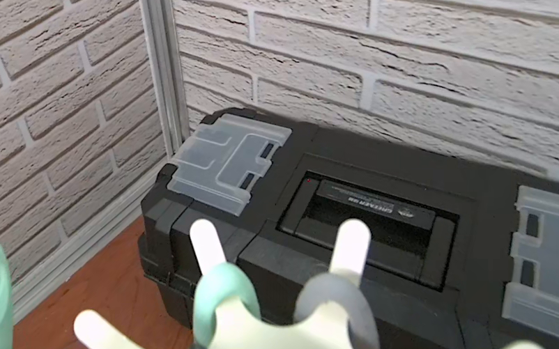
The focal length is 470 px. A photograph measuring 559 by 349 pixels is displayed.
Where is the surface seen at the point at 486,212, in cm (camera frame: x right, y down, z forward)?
(15.3, 2.3, 44.8)

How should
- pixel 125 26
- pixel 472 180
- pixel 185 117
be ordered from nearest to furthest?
pixel 472 180
pixel 125 26
pixel 185 117

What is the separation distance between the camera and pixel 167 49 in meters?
0.66

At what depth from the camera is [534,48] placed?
0.44 metres

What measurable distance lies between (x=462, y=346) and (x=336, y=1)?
11.69 inches

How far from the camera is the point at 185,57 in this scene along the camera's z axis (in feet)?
2.09

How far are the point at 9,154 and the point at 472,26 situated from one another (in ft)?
1.71

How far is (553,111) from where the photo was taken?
1.512 feet

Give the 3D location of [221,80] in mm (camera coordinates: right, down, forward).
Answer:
(-78, -118, 628)

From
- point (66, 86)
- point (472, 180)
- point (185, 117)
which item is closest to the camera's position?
point (472, 180)

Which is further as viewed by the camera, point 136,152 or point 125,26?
point 136,152

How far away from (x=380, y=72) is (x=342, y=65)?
0.128ft

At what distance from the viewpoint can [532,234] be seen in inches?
17.01

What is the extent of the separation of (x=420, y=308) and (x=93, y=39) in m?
0.48

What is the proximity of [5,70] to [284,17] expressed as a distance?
0.34 metres

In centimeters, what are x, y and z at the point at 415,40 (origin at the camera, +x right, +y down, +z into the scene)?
(11.7, -11.8, 48.1)

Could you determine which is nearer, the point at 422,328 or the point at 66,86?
the point at 422,328

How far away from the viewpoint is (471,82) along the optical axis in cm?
47.9

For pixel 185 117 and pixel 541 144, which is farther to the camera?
pixel 185 117

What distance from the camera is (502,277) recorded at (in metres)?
0.40

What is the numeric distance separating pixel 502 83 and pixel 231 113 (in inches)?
9.78

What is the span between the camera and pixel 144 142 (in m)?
0.78

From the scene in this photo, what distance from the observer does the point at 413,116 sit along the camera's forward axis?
0.53 m
